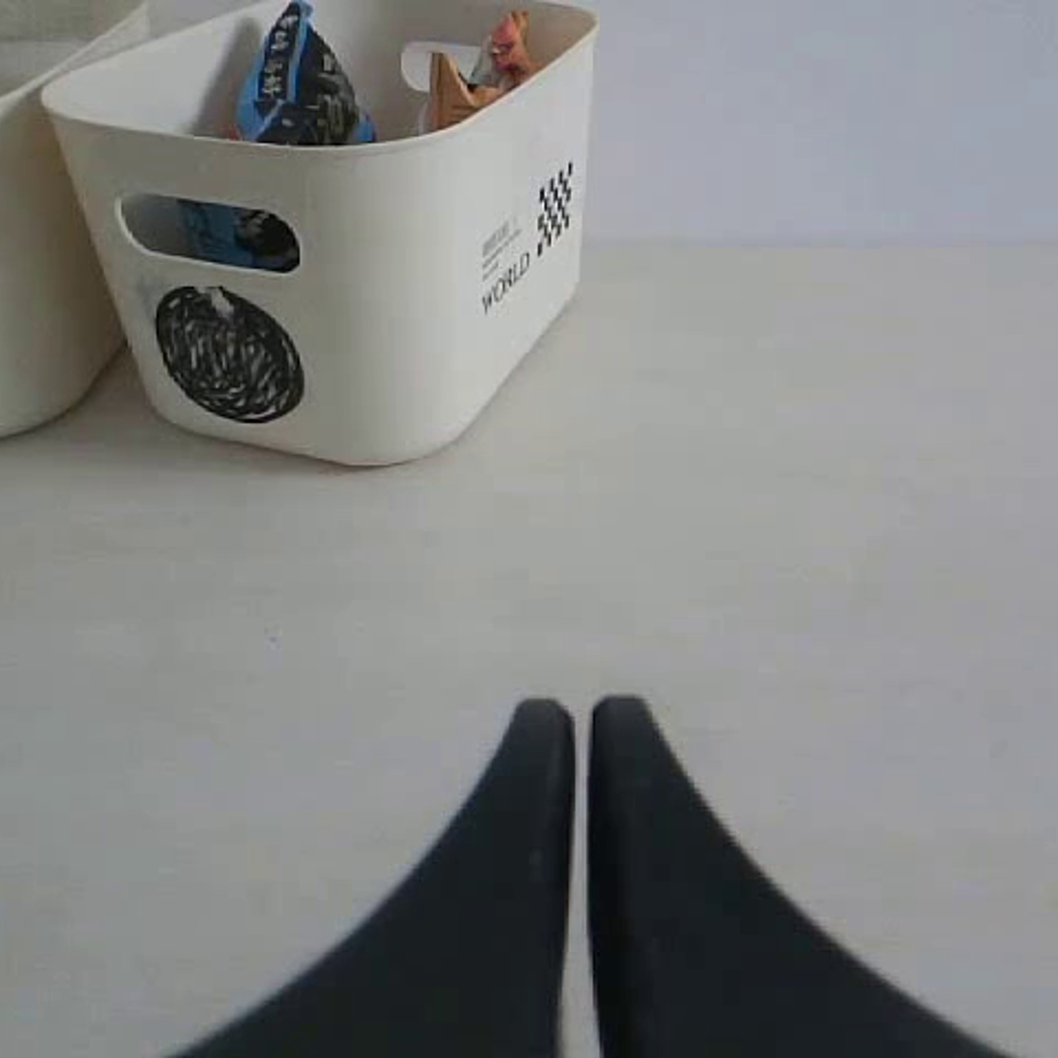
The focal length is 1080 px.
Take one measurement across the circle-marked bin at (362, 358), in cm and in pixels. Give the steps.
Actual span ~ 23.2 cm
Edges: (93, 232), (580, 232)
Apparent span = 580 - 93 = 487 px
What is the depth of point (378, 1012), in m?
0.062
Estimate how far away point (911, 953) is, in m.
0.289
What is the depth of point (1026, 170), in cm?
63.3
